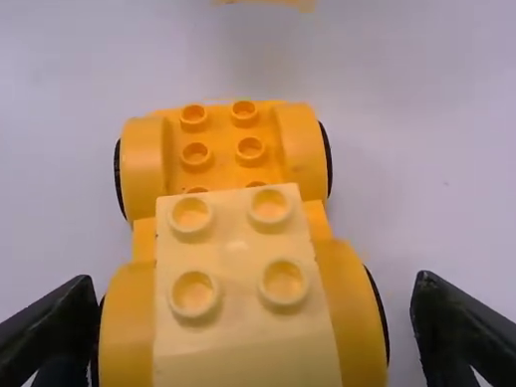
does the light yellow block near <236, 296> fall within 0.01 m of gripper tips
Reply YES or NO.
NO

